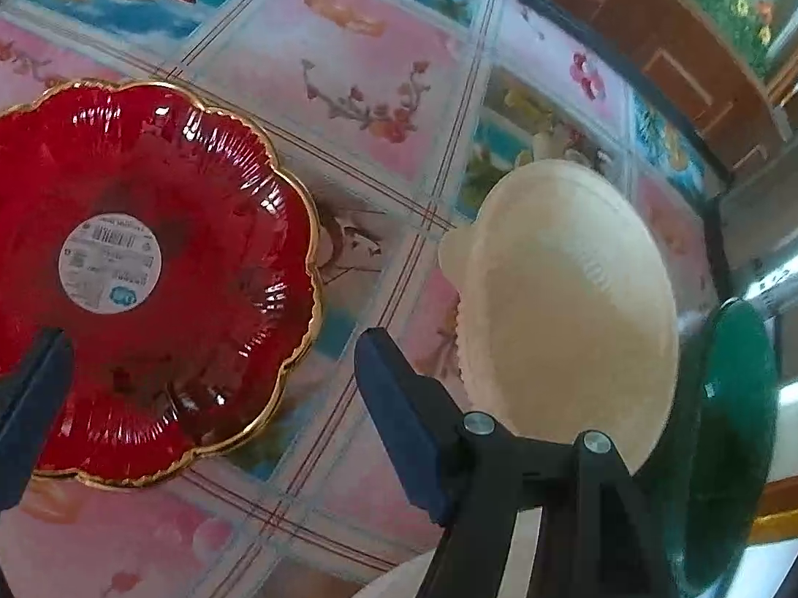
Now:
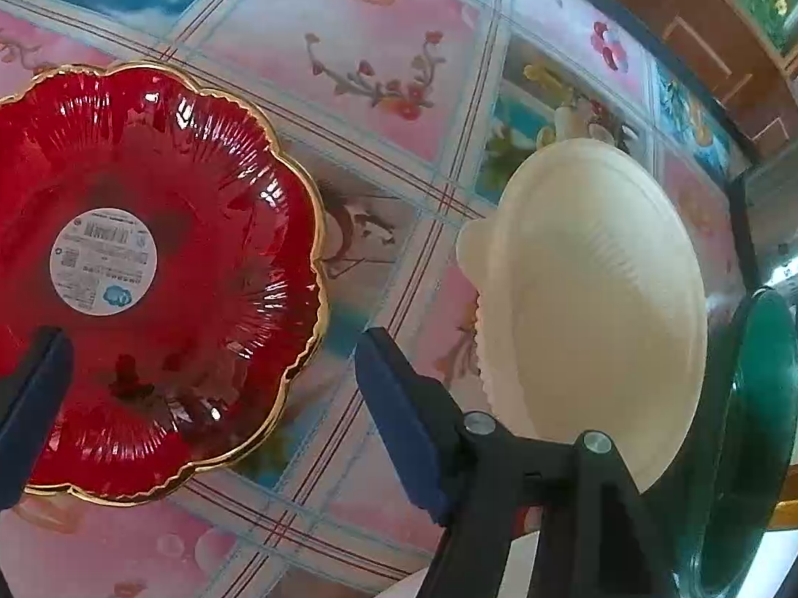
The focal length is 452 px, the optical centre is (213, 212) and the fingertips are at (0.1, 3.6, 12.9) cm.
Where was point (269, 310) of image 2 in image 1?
[268, 311]
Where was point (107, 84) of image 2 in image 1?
[119, 98]
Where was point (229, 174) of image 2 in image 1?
[232, 185]
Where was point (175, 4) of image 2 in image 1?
[180, 27]
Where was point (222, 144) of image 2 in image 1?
[226, 157]
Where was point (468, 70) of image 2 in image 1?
[452, 97]
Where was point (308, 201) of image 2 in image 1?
[305, 212]
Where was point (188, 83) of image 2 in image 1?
[195, 101]
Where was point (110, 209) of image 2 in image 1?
[118, 215]
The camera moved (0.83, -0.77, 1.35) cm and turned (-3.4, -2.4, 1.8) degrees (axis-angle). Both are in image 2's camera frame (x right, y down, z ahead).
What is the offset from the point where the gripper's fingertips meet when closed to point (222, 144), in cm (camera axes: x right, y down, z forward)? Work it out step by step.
Match in image 1: (226, 157)
Lens distortion: small
Corrected for the turn = (226, 157) rotated by (3.4, 2.4, -1.8) degrees = (243, 129)
Parallax in x = 243 − 222 = 21 px
Pixels from centre = 243 − 213 = 30 px
Depth = (focal length × move right − pixels from centre × move ahead) ÷ parallax = (452 × 0.83 − 30 × 1.35) ÷ 21 = (375.16 − 40.5) ÷ 21 = 334.66 ÷ 21 = 15.9 cm
Right of the camera = (x − centre x) × depth ÷ focal length = (222 − 213) × 15.9 ÷ 452 = 0.3 cm
Down from the camera = (y − centre y) × depth ÷ focal length = (144 − 212) × 15.9 ÷ 452 = -2.4 cm
From the fingertips = (right, down, depth) − fingertips = (0.3, -2.4, 15.9) − (0.1, 3.6, 12.9) = (0.2, -6.0, 3.0) cm
Between the fingers? no
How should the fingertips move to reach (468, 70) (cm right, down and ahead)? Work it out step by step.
Match in image 1: (452, 97)
Lens distortion: too large to triangulate
Depth ≈ 20.4 cm
Right of the camera ≈ 13.6 cm
Down from the camera ≈ -7.6 cm
From the fingertips = (right, down, depth) − fingertips = (13.6, -7.6, 20.4) − (0.1, 3.6, 12.9) = (13.5, -11.2, 7.5) cm
Between the fingers? no
